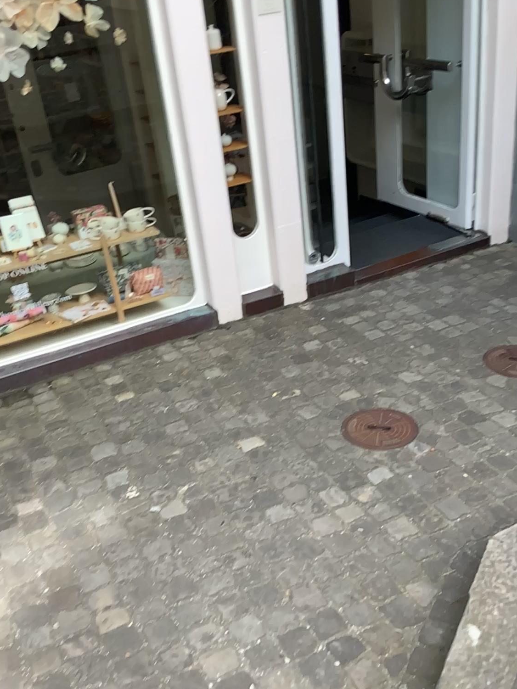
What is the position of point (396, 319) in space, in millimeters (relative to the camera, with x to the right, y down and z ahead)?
(727, -130, 3824)

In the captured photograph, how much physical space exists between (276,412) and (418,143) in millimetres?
2500

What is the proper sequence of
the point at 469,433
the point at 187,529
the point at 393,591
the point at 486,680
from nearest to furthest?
1. the point at 486,680
2. the point at 393,591
3. the point at 187,529
4. the point at 469,433

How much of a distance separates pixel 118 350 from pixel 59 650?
6.14 ft

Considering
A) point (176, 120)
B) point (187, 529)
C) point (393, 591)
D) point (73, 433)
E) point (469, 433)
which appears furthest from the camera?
point (176, 120)

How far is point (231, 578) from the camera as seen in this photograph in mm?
2229

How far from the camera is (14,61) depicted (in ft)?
10.2

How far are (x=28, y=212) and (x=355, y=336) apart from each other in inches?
70.4

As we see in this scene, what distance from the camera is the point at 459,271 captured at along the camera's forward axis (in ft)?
14.2

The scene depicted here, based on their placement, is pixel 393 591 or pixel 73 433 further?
pixel 73 433

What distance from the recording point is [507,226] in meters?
4.66

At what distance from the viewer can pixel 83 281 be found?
14.1 ft

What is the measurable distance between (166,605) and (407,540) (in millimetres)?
783

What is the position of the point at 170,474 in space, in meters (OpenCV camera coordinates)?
(-0.33, 0.49, 2.76)

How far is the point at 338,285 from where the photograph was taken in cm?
422

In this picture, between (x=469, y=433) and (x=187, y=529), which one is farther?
(x=469, y=433)

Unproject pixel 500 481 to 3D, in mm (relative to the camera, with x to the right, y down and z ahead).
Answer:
(851, 482, 2557)

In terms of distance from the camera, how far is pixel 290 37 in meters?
3.64

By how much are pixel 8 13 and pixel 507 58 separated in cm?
267

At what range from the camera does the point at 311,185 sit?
4021 millimetres

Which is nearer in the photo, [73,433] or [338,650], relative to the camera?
[338,650]

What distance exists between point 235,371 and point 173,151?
3.55 feet

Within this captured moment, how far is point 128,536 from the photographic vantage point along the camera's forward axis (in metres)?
2.44
